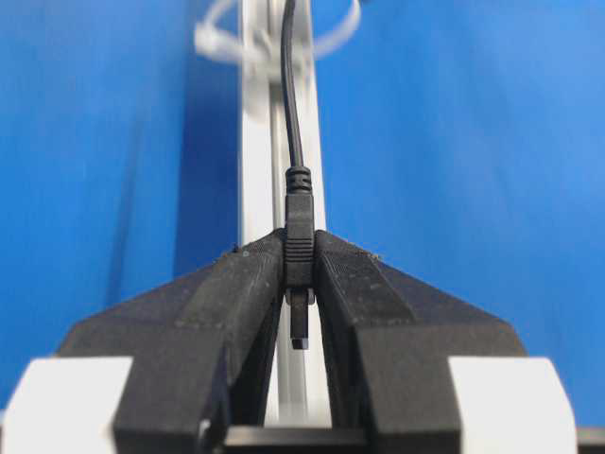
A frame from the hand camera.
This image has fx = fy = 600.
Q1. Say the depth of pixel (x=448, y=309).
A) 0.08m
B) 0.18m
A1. A

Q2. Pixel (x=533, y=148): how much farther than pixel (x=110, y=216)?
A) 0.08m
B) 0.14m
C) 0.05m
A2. C

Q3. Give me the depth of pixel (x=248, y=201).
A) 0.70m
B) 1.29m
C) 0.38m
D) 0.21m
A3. D

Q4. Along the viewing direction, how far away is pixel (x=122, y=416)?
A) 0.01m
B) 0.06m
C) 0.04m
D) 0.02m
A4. B

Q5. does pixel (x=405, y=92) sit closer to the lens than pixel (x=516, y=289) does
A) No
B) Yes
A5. A

